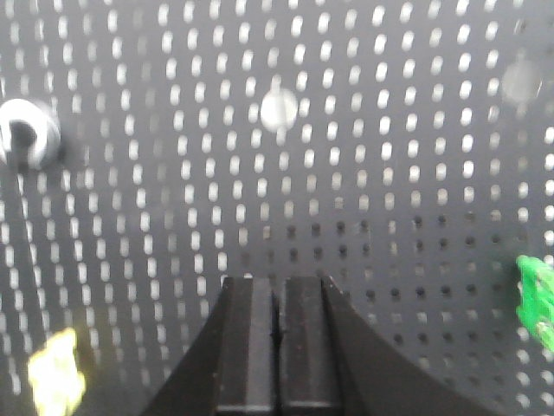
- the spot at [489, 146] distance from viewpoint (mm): 261
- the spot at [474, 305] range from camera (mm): 274
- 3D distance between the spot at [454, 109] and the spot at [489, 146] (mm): 31
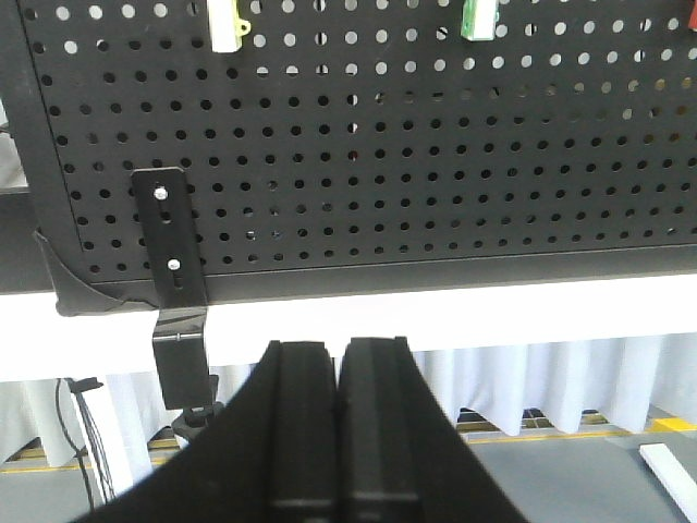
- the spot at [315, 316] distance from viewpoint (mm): 345
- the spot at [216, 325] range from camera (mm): 339
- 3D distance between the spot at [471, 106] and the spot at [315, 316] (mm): 159
